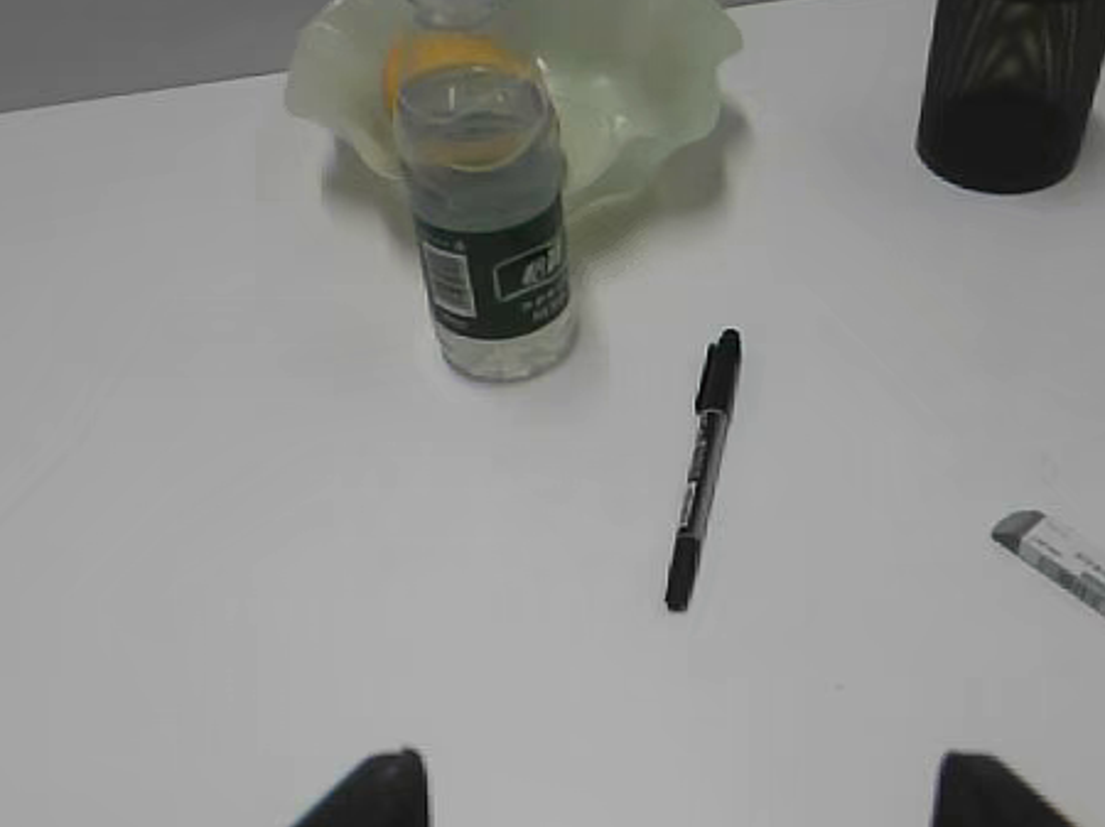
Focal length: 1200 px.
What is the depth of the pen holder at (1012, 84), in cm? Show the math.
Actual size ≈ 7.4 cm
Edges: (929, 63), (1097, 88)
Size in the image = √((1097 - 929)² + (88 - 63)²) = 170 px
Depth = focal length · actual size / size in the image = 1200 · 7.4 / 170 = 52.2 cm
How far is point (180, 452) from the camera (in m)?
0.48
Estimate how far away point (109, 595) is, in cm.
43.7
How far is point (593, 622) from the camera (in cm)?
42.1
